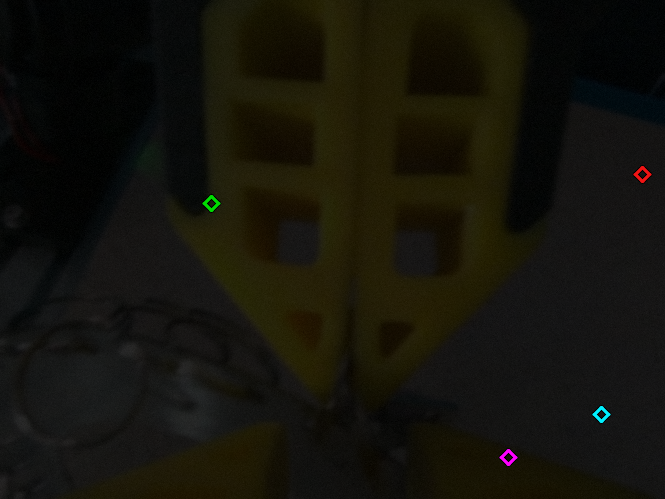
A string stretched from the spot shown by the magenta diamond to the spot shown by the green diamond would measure 5.3 cm.
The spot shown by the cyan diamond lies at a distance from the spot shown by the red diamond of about 29.5 cm.
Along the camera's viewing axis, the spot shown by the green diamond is 7.6 cm out.
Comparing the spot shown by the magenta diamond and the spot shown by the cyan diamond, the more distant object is the spot shown by the cyan diamond.
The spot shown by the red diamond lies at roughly 54.5 cm from the camera.
